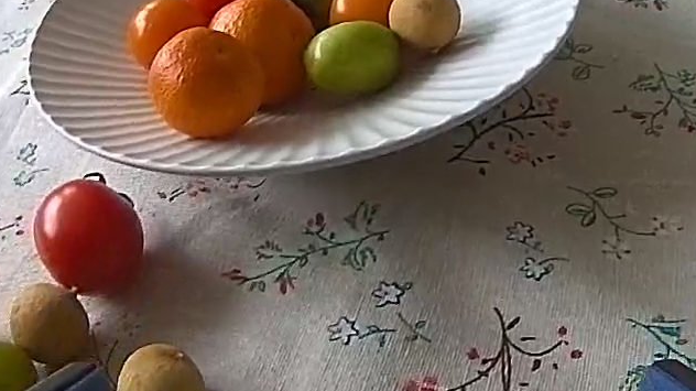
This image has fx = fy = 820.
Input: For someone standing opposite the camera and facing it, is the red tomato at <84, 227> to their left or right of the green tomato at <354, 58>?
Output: right
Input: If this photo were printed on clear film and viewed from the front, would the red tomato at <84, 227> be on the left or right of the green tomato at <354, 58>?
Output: left
